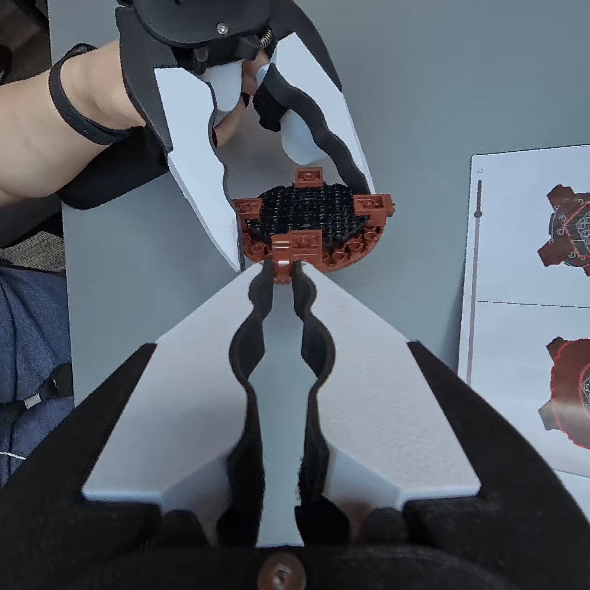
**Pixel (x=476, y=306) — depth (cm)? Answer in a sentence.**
The depth is 24.5 centimetres.

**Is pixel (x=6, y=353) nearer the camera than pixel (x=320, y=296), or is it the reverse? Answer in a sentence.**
The closer one is pixel (x=320, y=296).

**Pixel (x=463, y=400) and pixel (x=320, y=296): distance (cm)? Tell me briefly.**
Best guess: 4.6 centimetres.

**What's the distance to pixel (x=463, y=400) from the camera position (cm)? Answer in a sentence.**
It's about 8.1 centimetres away.

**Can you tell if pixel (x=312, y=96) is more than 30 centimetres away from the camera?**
No

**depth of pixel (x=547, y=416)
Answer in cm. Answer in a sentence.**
I'd estimate 20.9 centimetres.

